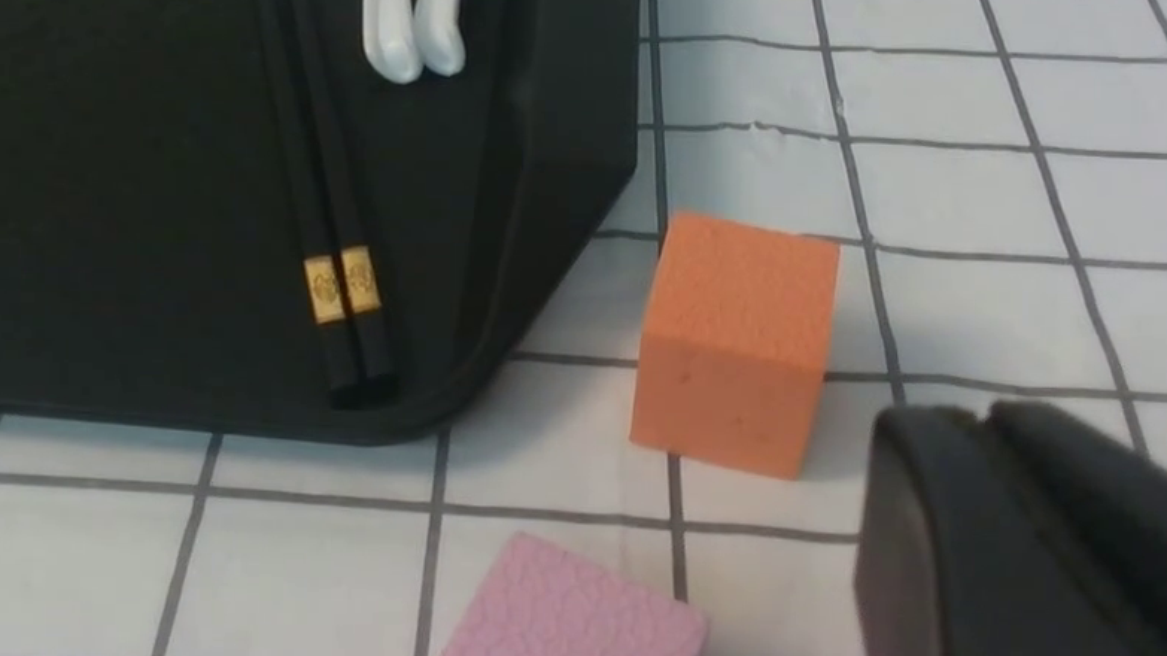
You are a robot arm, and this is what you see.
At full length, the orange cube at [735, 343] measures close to 50 mm.
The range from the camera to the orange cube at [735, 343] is 263 mm.
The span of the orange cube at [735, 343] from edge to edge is 35 mm.
